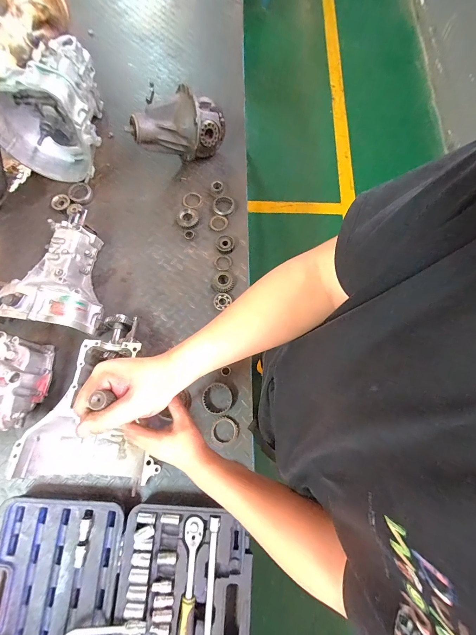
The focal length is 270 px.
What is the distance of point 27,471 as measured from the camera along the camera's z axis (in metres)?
0.565

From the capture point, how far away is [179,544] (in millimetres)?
587

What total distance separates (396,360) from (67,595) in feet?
2.648

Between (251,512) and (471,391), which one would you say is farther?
(251,512)

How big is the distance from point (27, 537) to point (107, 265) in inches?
26.76

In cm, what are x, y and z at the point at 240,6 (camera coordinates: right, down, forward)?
(1.3, -132.4, 114.8)

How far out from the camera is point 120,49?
3.545ft

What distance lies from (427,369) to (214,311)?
2.011 feet

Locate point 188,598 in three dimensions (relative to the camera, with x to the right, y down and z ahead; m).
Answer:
(-0.102, 0.577, 0.554)

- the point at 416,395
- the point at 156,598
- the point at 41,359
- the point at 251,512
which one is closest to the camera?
the point at 416,395

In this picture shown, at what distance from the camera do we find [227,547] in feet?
1.960

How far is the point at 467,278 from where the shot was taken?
6.56 inches

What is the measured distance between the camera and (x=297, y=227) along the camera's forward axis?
5.442 feet

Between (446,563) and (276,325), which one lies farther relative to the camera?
(276,325)

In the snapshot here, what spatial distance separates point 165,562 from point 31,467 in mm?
349

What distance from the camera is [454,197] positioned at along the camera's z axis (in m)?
0.180

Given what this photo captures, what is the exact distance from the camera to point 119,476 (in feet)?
2.120

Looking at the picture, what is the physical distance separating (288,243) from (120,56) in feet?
3.770

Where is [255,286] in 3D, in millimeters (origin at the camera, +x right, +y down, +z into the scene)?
(22, -39, 336)

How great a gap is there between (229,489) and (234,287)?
1.694 ft

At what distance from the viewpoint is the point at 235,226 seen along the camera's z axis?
83.2cm

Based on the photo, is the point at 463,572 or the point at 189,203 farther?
the point at 189,203

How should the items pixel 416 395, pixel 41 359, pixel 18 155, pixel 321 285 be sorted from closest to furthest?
pixel 416 395 < pixel 321 285 < pixel 41 359 < pixel 18 155
